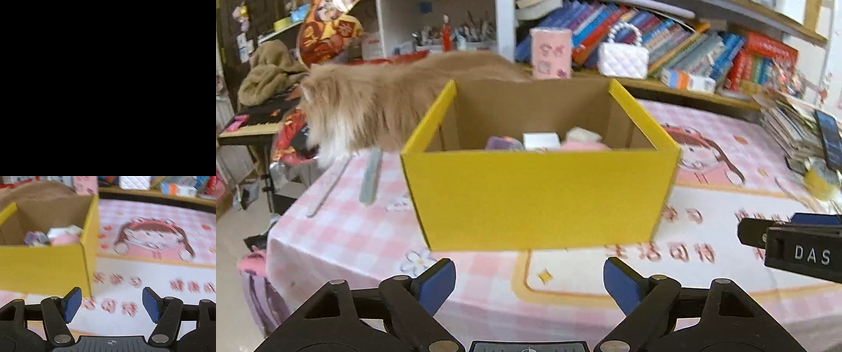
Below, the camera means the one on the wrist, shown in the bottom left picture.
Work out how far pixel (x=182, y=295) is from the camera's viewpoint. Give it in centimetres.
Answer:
28.8 cm
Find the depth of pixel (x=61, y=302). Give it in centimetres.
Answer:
10.0 cm
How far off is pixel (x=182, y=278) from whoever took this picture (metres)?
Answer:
0.321 m
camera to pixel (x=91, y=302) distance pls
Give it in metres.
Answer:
0.288 m
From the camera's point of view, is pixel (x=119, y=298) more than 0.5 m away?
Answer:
no
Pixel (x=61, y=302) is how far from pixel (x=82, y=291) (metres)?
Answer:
0.184 m
